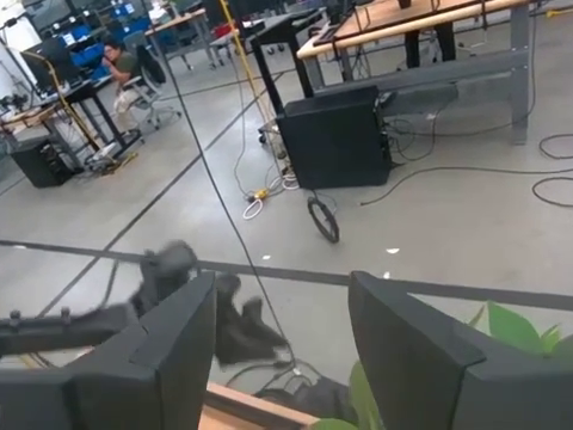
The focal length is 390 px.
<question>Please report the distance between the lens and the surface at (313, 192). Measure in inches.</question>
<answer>about 106.4 in</answer>
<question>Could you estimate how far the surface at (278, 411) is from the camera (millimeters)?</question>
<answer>about 622 mm</answer>
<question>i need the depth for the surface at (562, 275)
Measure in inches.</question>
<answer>about 66.2 in</answer>
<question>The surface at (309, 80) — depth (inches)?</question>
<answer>about 109.8 in</answer>
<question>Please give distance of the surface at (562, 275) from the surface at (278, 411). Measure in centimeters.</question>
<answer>about 156.1 cm</answer>
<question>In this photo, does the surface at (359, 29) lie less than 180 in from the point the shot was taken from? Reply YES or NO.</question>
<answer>YES</answer>
